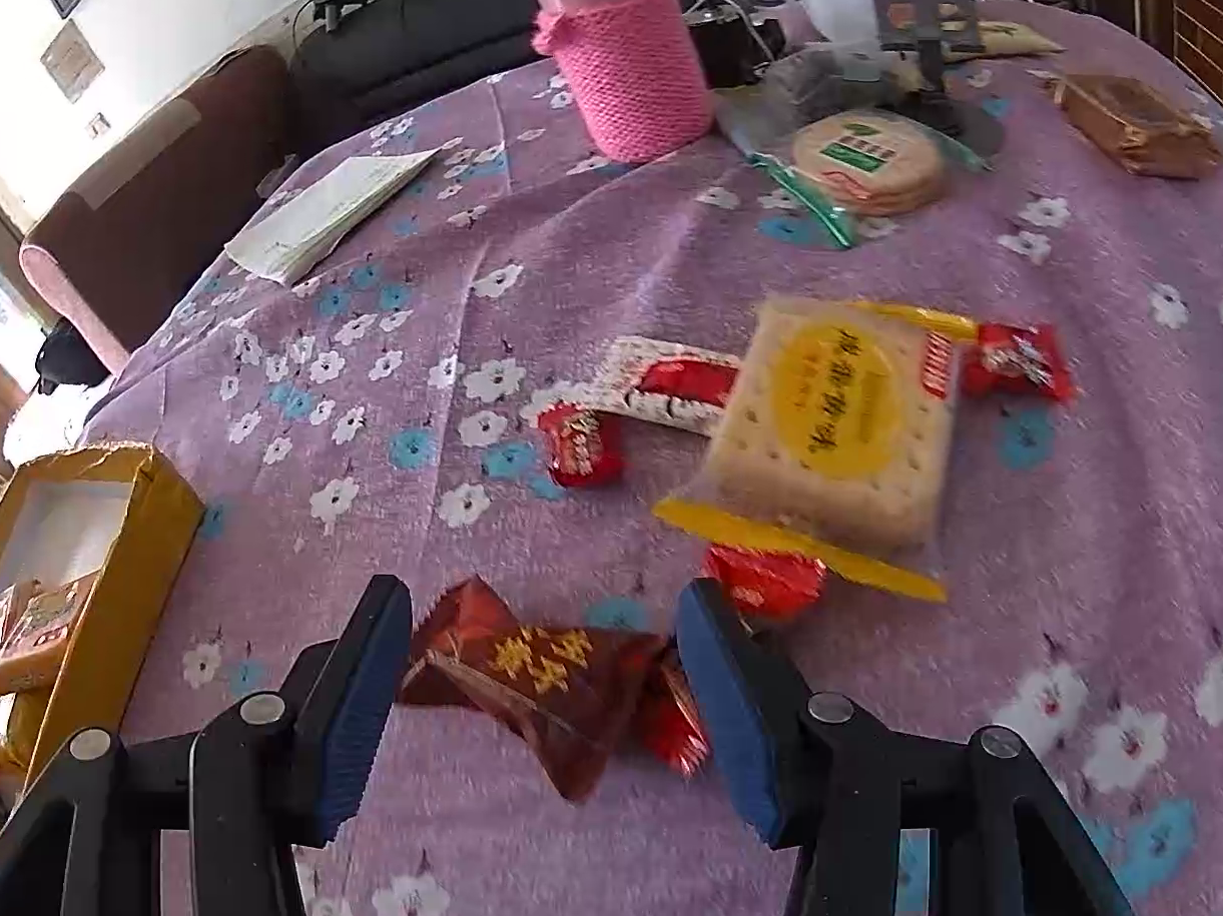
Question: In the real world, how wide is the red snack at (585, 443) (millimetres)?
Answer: 23 mm

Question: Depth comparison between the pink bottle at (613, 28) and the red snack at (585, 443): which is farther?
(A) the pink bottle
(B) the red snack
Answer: A

